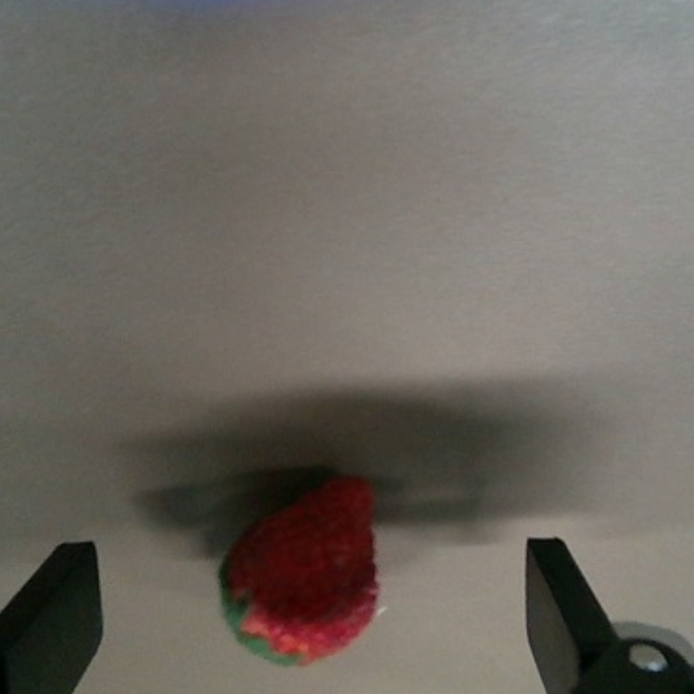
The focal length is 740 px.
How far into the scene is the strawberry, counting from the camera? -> 14.5cm
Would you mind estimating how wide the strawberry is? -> 3.2cm
